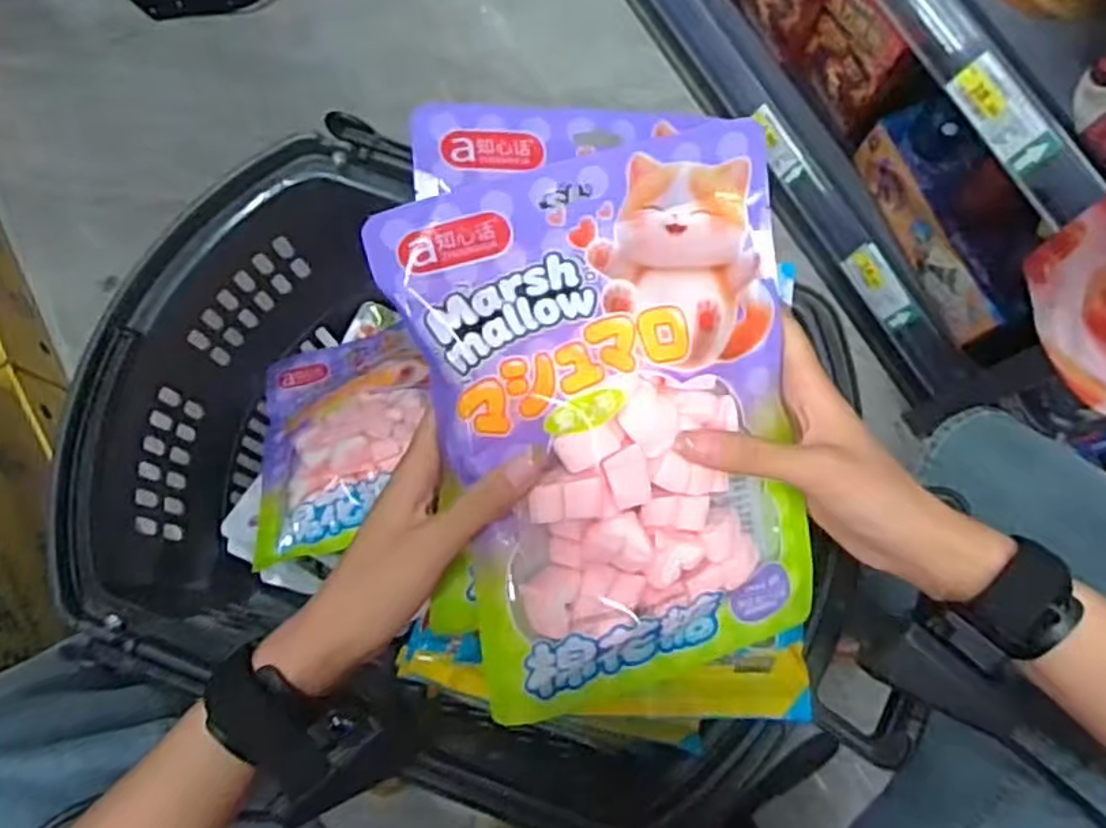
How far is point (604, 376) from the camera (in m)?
0.350
